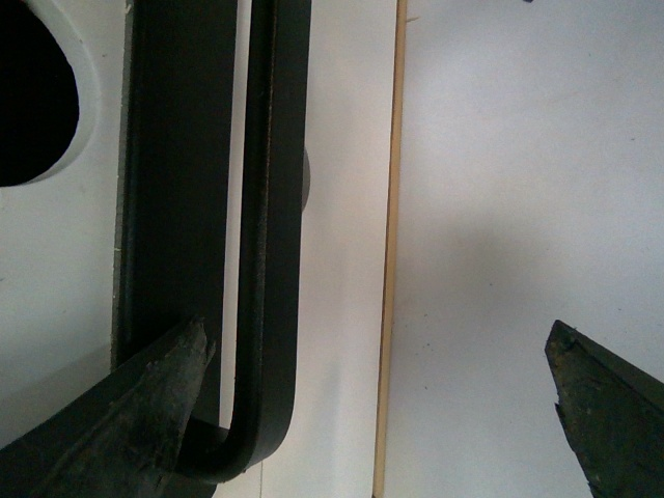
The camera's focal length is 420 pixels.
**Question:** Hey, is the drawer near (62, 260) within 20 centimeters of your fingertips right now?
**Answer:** Yes

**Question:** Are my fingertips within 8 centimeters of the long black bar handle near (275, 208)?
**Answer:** Yes

